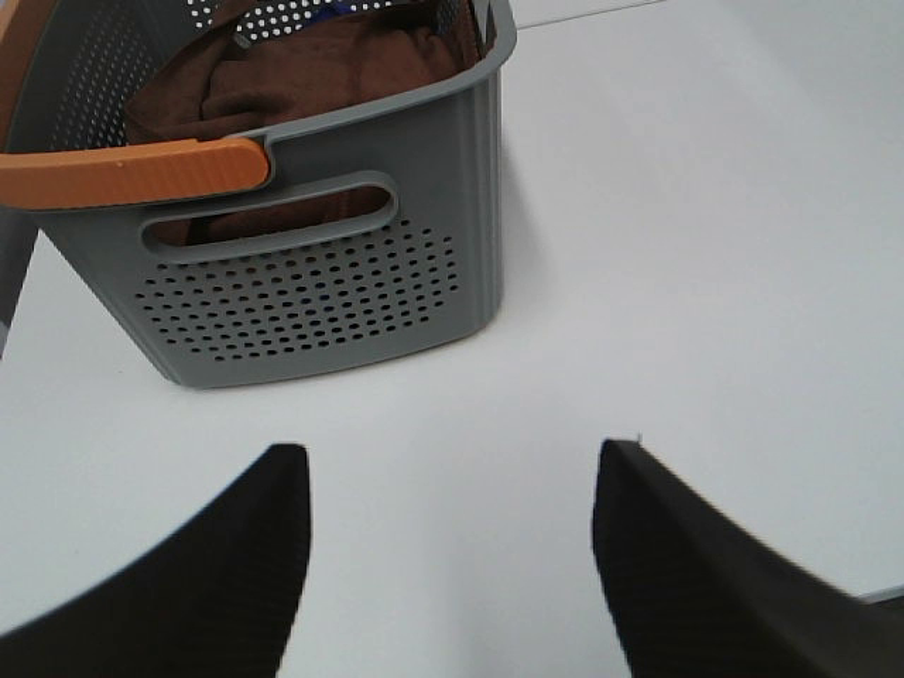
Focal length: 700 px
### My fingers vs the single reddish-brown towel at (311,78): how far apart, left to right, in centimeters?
8.1 left

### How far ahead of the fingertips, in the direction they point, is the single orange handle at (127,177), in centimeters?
19.3

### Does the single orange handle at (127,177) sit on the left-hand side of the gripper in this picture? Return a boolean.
True

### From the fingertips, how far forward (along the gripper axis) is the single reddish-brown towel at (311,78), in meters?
0.361

